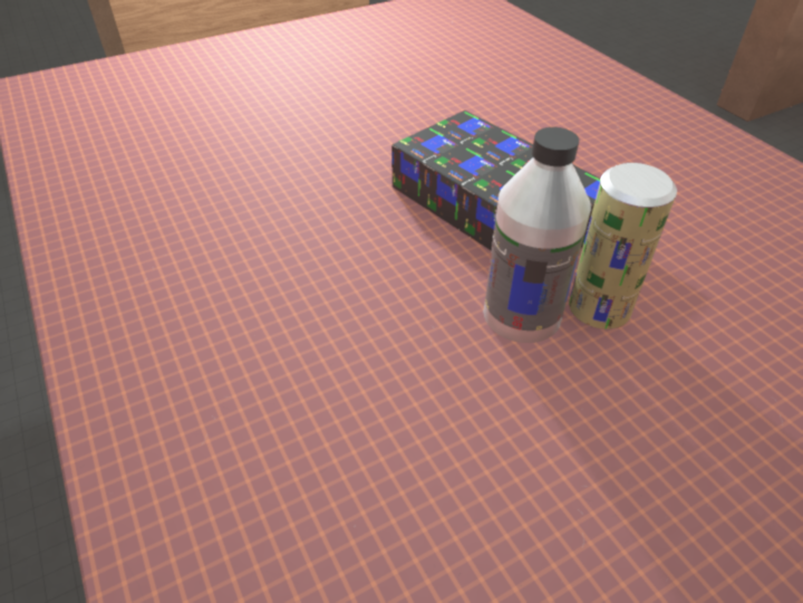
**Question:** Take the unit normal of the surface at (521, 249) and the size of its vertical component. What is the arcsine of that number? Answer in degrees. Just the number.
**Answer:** 0

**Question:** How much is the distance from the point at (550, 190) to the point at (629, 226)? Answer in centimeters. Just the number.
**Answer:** 6.9

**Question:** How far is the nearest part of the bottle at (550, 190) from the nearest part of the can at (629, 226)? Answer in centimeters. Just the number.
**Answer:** 0.8

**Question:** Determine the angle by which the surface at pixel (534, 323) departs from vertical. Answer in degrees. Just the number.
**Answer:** 0

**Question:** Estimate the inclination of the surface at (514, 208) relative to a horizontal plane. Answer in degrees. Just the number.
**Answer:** 59

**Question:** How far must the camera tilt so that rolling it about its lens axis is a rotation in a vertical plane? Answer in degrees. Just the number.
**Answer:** 45

